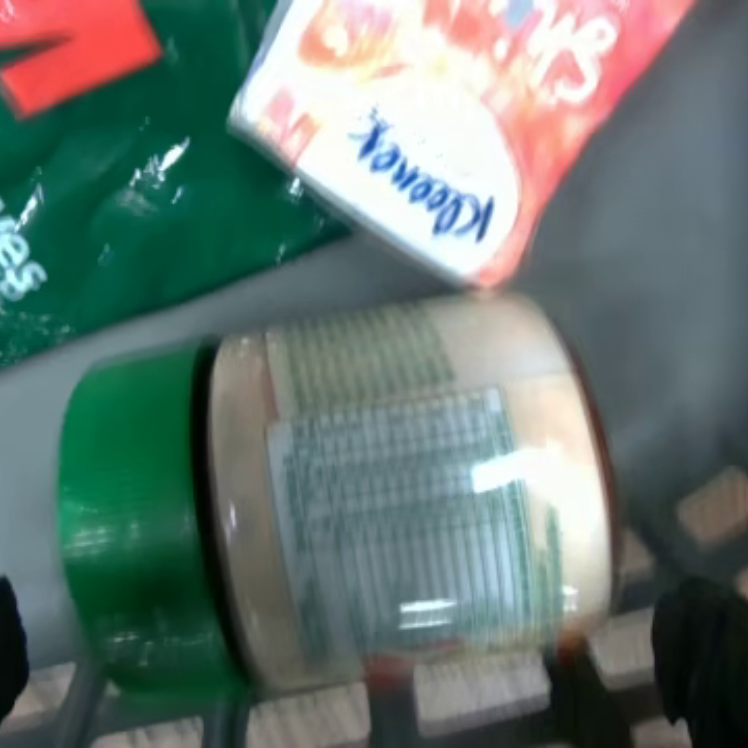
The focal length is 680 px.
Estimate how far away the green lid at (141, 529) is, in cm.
10.4
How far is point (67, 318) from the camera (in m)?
0.148
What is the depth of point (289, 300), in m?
0.157
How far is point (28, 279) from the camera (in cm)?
14.2
